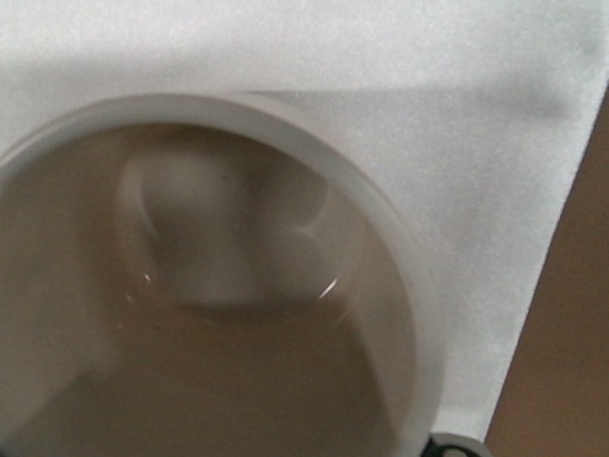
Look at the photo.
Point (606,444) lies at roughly 19.8cm from the camera.
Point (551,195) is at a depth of 17.0cm.
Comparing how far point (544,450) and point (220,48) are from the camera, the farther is point (544,450).
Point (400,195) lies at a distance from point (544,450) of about 10.8cm.
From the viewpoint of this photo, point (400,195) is 17.0cm away.
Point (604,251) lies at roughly 17.8cm from the camera.
